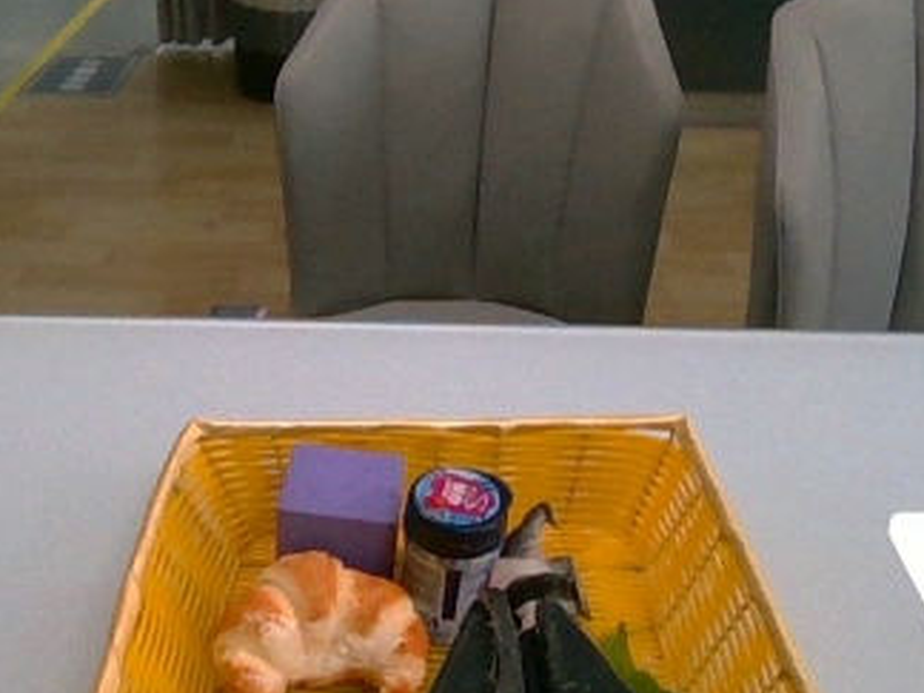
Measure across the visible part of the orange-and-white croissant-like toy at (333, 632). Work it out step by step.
True size ~ 9.5 cm
Endpoints: (212, 652), (420, 619)
Size in the image = sqrt((420 - 212)**2 + (652 - 619)**2) = 211 px
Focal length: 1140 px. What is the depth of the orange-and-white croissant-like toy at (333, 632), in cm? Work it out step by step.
Distance from the camera = focal length * true size / size in the image = 1140 * 9.5 / 211 = 51.3 cm
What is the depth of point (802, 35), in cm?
108.6
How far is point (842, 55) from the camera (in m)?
1.101
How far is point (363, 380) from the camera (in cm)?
80.0
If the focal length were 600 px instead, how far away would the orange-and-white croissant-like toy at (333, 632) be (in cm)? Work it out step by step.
Distance from the camera = focal length * true size / size in the image = 600 * 9.5 / 211 = 27.0 cm
